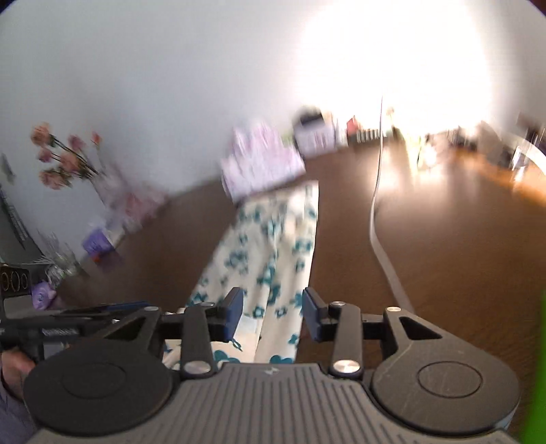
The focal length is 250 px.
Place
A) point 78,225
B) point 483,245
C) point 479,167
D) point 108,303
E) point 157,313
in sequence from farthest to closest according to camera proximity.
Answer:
point 78,225
point 108,303
point 479,167
point 483,245
point 157,313

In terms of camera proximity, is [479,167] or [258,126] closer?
[479,167]

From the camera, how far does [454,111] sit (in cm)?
41.0

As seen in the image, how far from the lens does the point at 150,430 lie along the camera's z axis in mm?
32

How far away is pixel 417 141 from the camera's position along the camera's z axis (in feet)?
1.376

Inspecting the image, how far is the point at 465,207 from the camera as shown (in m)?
0.235

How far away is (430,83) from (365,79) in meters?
0.171

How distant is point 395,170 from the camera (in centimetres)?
36.6

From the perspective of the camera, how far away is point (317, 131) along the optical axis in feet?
1.876

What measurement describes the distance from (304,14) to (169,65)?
1.387 ft

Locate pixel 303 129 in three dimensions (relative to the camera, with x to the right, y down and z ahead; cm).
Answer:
(6.8, -25.2, 58.4)

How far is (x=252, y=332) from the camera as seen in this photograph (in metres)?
0.223

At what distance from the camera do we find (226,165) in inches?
20.50

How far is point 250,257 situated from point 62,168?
990 millimetres

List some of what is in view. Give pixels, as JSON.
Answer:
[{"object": "white cable", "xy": [385, 261]}]

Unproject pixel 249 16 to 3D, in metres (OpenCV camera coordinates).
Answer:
(-0.065, -0.559, 0.480)

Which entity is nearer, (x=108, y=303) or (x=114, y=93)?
(x=108, y=303)

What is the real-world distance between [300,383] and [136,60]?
927 mm
